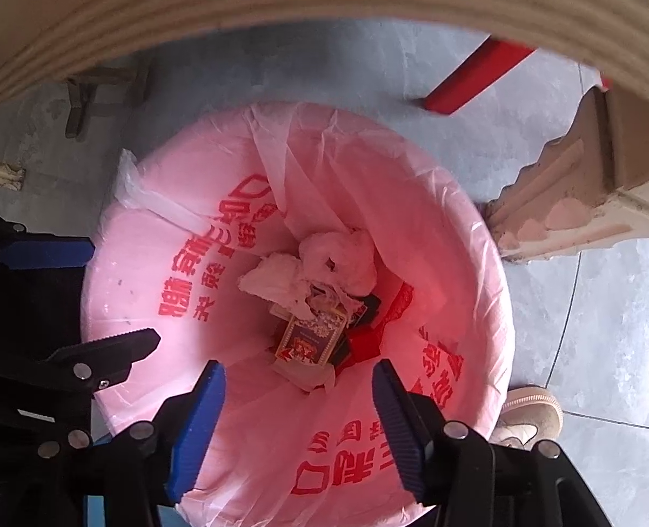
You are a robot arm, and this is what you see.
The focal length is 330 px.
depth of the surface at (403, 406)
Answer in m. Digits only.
0.089
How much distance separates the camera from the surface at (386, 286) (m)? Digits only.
0.367
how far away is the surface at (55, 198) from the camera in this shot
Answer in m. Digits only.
0.579
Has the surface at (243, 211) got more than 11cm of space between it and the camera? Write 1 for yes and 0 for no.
1
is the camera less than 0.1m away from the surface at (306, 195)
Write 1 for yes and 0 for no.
0
